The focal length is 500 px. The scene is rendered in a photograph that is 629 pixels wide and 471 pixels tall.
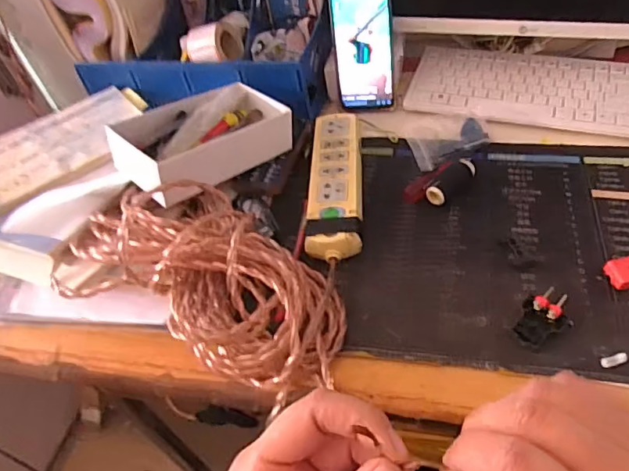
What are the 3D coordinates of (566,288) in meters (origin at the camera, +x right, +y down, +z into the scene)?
(0.230, 0.049, 0.439)

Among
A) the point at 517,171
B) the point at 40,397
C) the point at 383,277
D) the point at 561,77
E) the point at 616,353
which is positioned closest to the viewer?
the point at 616,353

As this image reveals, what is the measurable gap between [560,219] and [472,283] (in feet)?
0.418

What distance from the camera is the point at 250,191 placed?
0.574 metres

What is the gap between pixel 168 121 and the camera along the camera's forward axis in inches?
22.27

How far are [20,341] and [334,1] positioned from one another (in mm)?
493

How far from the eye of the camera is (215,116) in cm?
56.6

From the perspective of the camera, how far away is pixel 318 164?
56.1 centimetres

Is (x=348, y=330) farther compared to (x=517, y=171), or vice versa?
(x=517, y=171)

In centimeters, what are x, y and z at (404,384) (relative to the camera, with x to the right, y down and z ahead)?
(7.6, 12.2, 42.0)

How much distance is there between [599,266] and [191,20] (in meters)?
0.617

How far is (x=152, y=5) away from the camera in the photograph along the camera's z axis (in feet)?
2.206

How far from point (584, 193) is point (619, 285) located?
0.123m

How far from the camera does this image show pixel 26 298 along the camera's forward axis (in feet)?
1.776

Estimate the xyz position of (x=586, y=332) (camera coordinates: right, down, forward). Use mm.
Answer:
(231, 82, 409)

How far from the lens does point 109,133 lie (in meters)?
0.544

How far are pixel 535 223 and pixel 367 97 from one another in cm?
28.2

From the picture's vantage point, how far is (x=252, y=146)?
0.563 m

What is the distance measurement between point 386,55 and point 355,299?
1.082 feet

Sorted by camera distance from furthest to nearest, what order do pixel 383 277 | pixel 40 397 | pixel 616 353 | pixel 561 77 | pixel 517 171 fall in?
pixel 40 397, pixel 561 77, pixel 517 171, pixel 383 277, pixel 616 353

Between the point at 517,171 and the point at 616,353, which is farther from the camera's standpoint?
the point at 517,171

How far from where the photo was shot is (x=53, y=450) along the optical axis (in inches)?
47.99

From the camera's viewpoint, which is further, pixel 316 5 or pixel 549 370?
pixel 316 5
